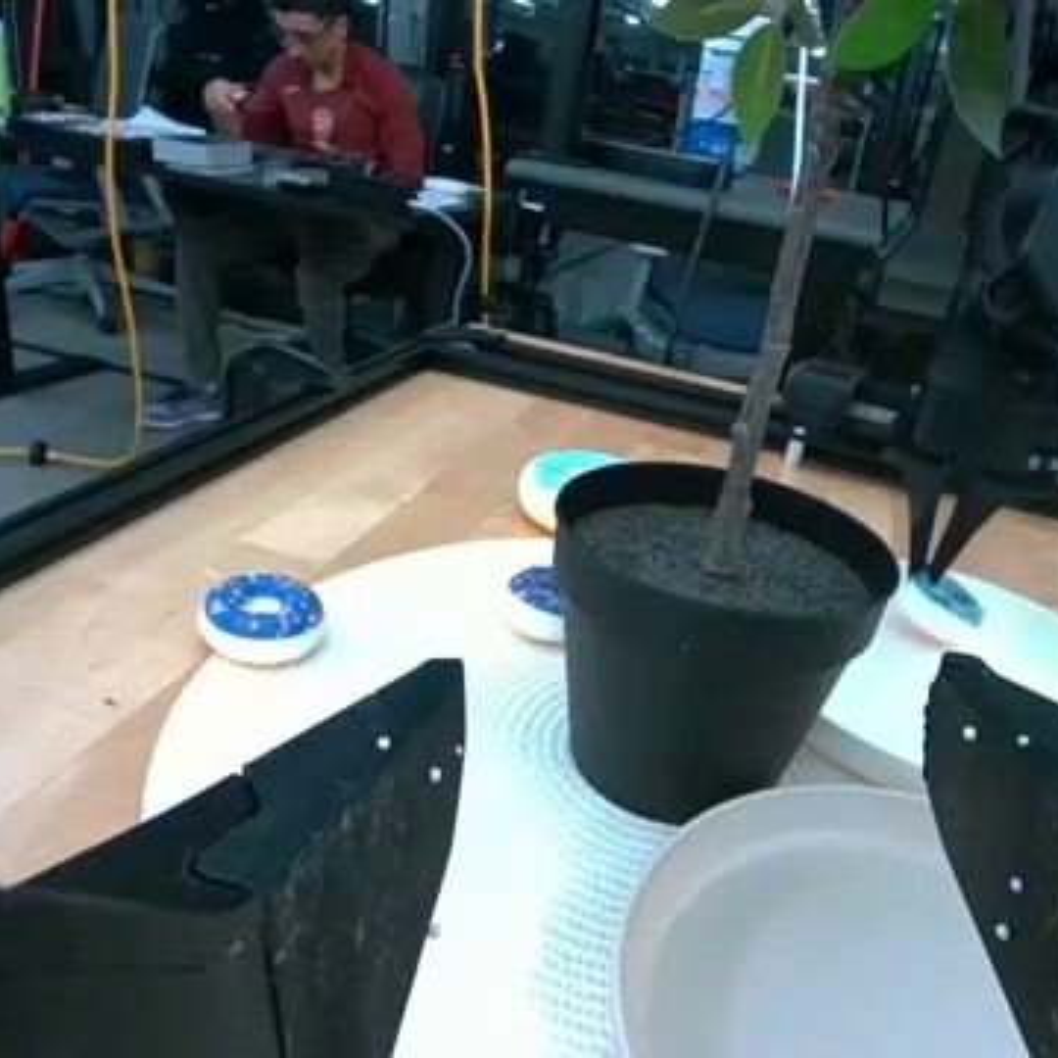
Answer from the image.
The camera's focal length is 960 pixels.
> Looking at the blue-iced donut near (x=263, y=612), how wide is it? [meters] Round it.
About 0.05 meters.
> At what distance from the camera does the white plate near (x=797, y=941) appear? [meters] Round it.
About 0.30 meters.
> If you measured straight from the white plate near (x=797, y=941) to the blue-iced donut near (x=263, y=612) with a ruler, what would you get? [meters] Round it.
About 0.24 meters.
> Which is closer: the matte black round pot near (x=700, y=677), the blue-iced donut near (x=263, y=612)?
The matte black round pot.
